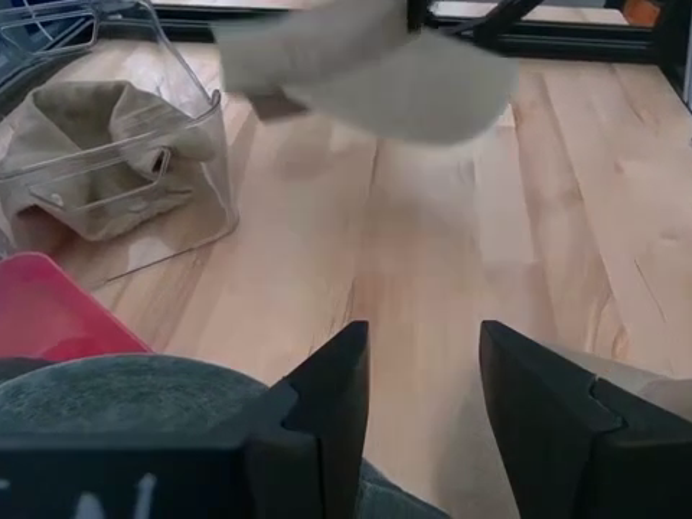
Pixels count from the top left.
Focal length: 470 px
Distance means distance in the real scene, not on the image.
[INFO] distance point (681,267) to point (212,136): 36.3 cm.
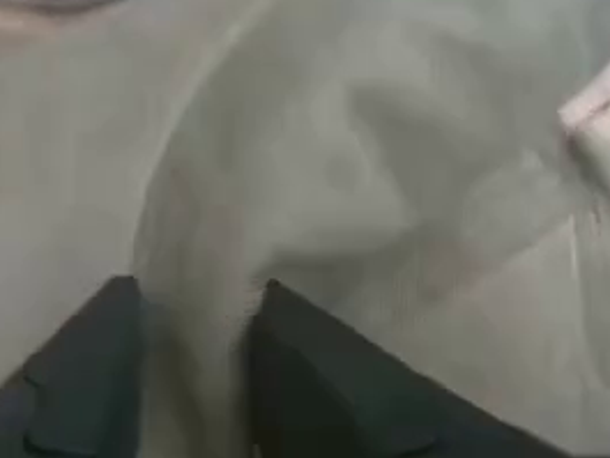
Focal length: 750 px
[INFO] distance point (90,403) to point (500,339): 14.0 cm.
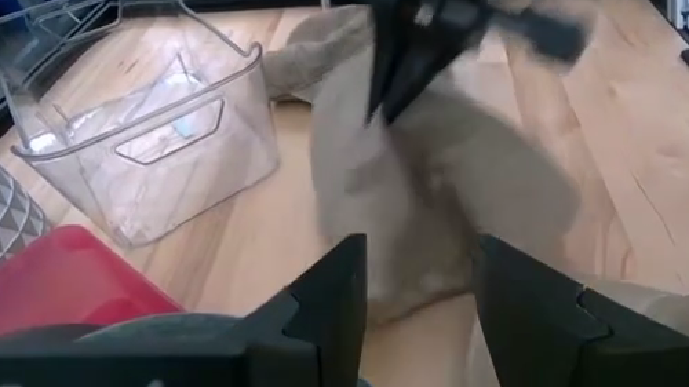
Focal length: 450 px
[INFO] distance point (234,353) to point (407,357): 25.8 cm.
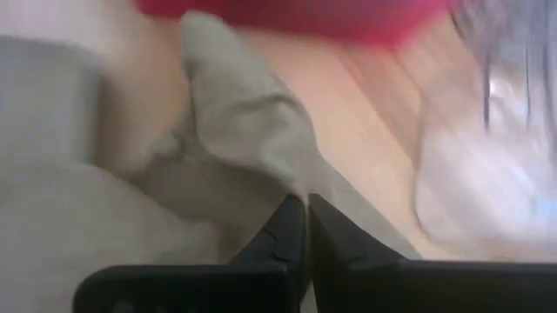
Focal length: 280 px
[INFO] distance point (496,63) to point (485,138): 8.8 cm.
